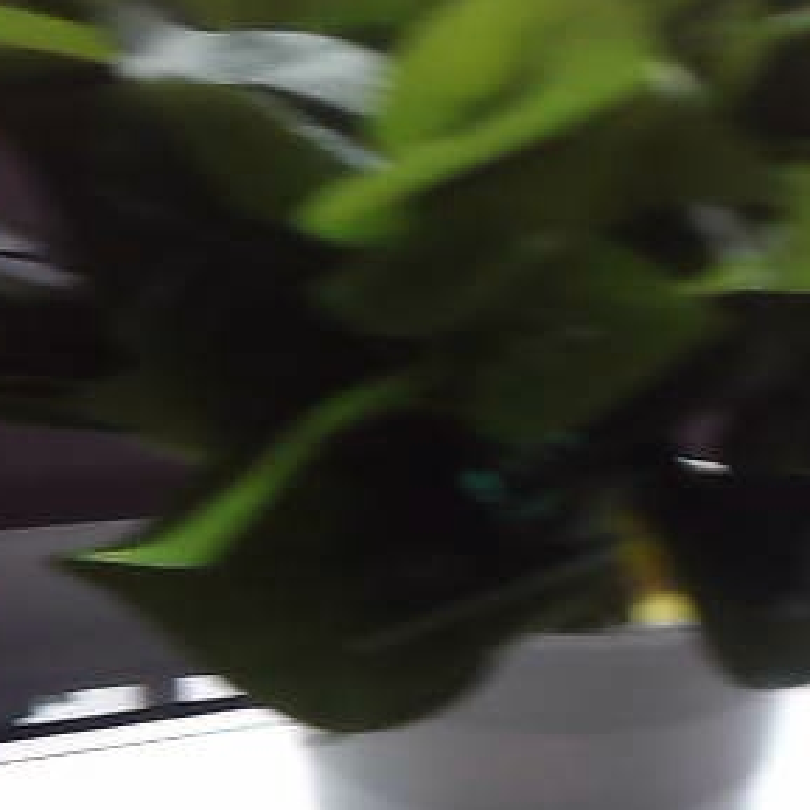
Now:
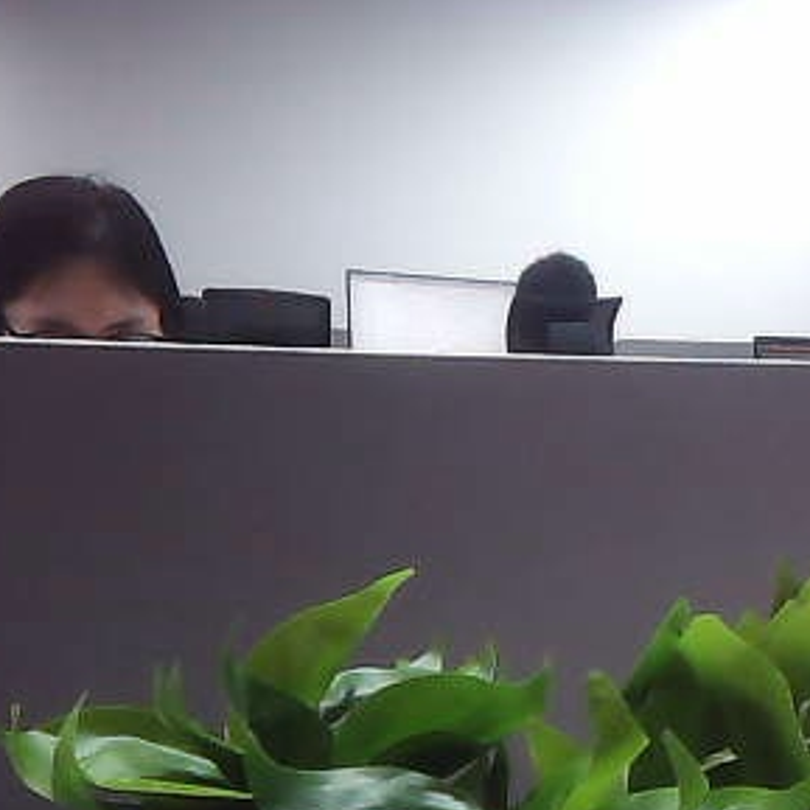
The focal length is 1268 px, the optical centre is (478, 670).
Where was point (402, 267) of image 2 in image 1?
out of view
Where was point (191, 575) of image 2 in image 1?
hidden
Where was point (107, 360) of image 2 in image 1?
out of view
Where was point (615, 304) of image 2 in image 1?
out of view
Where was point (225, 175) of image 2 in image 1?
out of view
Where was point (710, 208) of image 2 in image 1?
out of view
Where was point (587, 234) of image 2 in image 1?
out of view
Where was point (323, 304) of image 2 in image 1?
out of view
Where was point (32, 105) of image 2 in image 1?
out of view
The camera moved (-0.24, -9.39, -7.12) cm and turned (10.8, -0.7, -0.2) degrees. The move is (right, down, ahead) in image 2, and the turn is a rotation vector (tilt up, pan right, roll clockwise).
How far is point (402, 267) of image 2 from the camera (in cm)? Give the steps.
In image 1: out of view, so can't triangulate
Depth by eye ≈ 448.1 cm
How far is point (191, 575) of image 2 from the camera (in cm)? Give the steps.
In image 1: hidden, so can't triangulate
Depth by eye ≈ 63.9 cm
